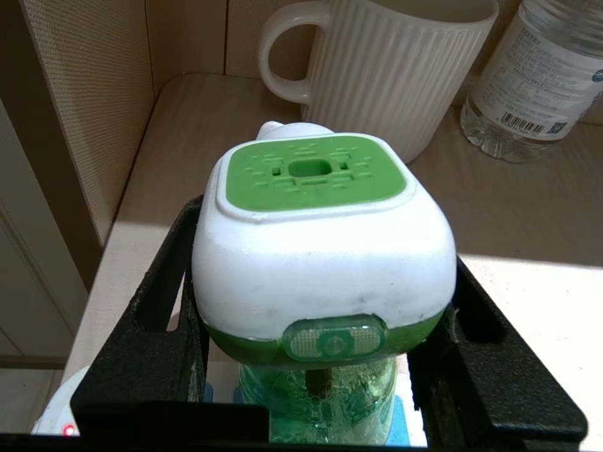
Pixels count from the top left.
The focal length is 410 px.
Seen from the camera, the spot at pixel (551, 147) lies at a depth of 30.5 cm.
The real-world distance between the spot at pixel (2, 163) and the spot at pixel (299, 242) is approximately 40.8 cm.
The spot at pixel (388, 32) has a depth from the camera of 21.3 cm.
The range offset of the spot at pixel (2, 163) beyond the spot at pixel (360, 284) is 28.7 cm.
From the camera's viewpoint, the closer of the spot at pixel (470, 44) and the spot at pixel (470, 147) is the spot at pixel (470, 44).
